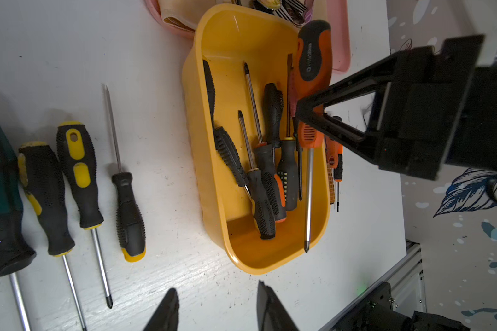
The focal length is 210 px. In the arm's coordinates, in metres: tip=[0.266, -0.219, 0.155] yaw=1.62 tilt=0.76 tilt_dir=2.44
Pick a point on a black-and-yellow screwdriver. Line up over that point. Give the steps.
Black-and-yellow screwdriver: at (73, 141)
Going straight down, the gripper lands at: (148, 241)
Error right in the picture ≈ -0.058 m
Error up in the picture ≈ 0.080 m
Picture right, in the arm's axes = (cos(yaw), sin(yaw)) = (cos(1.62), sin(1.62)) = (-0.049, 0.999)
Picture up, in the arm's axes = (-sin(yaw), cos(yaw)) = (-0.999, -0.049)
Move = error right × picture right + error up × picture up = -0.058 × (-0.049, 0.999) + 0.080 × (-0.999, -0.049) = (-0.077, -0.062) m
New position = tip + move = (0.266, -0.219) + (-0.077, -0.062) = (0.189, -0.281) m
Length of the move = √((-0.077)² + (-0.062)²) = 0.099 m
Lined up before the move (within 0.02 m)? 0.099 ≥ 0.02, so no
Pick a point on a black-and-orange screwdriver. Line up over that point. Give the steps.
Black-and-orange screwdriver: at (313, 55)
Going straight down, the gripper lands at: (148, 241)
Error right in the picture ≈ 0.097 m
Error up in the picture ≈ 0.141 m
Picture right, in the arm's axes = (cos(yaw), sin(yaw)) = (cos(1.62), sin(1.62)) = (-0.049, 0.999)
Picture up, in the arm's axes = (-sin(yaw), cos(yaw)) = (-0.999, -0.049)
Move = error right × picture right + error up × picture up = 0.097 × (-0.049, 0.999) + 0.141 × (-0.999, -0.049) = (-0.146, 0.090) m
New position = tip + move = (0.266, -0.219) + (-0.146, 0.090) = (0.120, -0.129) m
Length of the move = √((-0.146)² + 0.090²) = 0.172 m
Lined up before the move (within 0.02 m)? 0.172 ≥ 0.02, so no
